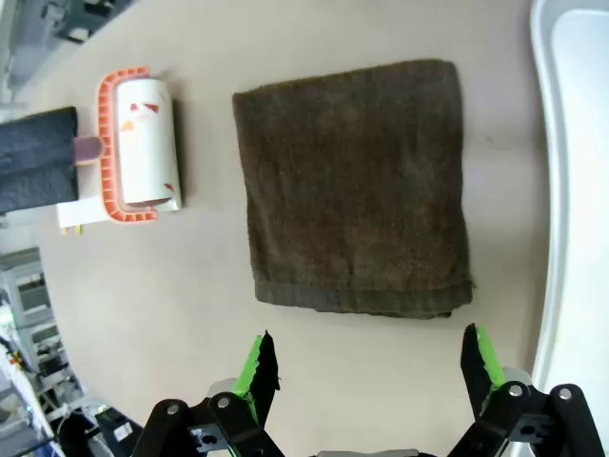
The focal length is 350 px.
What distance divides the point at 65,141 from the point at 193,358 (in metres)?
0.251

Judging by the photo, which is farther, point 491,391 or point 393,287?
point 393,287

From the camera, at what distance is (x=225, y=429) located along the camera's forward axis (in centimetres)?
7.8

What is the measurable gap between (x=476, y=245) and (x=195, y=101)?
24.9 centimetres

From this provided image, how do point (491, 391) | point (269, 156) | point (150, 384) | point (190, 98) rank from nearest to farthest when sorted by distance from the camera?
point (491, 391)
point (269, 156)
point (190, 98)
point (150, 384)

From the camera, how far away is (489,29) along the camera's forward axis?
0.160 m

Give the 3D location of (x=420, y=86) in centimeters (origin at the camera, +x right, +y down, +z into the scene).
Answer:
(7.1, -9.0, 18.2)

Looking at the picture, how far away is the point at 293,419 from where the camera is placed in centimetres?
29.6

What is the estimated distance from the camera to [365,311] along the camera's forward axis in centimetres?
22.6

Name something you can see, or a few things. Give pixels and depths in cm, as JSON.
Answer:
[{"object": "cloth", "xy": [357, 182], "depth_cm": 21.4}]

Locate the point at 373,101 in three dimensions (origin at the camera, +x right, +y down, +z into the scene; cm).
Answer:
(4.5, -8.4, 19.9)

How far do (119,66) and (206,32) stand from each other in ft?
0.461

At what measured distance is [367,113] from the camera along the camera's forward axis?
7.96 inches

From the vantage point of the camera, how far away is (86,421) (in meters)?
1.702

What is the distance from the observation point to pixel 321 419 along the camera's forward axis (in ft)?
0.917

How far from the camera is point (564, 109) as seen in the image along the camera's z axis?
0.149 meters

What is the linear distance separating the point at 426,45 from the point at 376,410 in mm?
267

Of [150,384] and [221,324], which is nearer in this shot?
[221,324]
